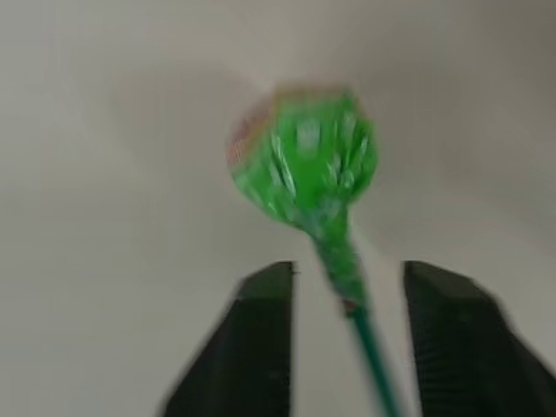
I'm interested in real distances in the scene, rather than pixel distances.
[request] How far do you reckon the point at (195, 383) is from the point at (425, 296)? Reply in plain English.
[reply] The direct distance between the point at (195, 383) and the point at (425, 296) works out to 1.4 inches.
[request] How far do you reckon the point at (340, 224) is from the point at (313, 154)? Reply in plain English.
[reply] The direct distance between the point at (340, 224) and the point at (313, 154) works out to 0.6 inches.
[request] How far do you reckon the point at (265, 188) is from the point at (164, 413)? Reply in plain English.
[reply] The direct distance between the point at (265, 188) and the point at (164, 413) works out to 1.8 inches.
